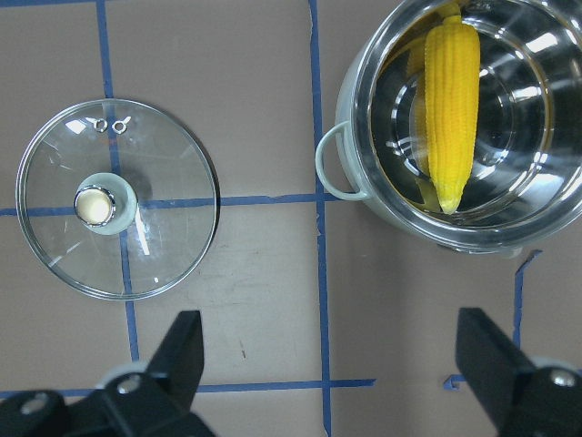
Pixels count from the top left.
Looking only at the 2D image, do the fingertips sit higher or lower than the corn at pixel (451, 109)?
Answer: Lower.
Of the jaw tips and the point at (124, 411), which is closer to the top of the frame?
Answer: The jaw tips.
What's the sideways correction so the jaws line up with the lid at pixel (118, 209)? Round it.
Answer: Left by 21 cm.
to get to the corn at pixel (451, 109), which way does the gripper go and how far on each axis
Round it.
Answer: Right by 13 cm, up by 9 cm, forward by 27 cm.
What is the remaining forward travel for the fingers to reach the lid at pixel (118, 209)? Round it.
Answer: ~29 cm.
